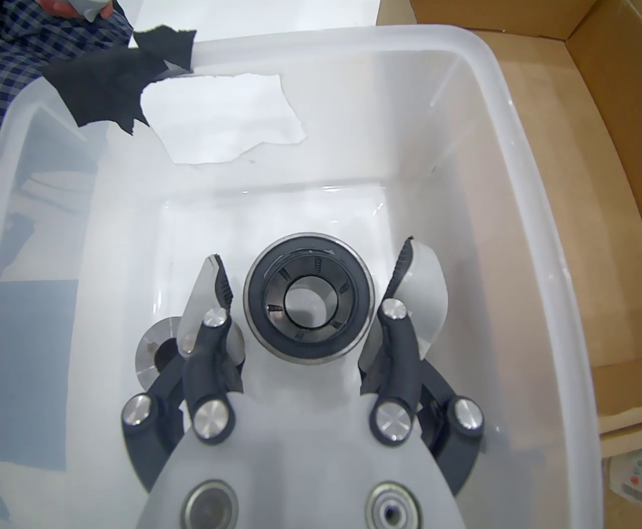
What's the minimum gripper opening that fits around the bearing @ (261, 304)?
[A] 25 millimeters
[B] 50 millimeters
B
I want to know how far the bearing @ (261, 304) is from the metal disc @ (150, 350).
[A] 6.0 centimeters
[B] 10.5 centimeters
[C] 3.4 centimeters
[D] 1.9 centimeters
A
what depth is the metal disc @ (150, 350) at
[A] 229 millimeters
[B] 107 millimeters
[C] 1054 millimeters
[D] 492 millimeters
B
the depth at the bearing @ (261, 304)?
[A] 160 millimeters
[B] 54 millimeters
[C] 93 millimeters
C
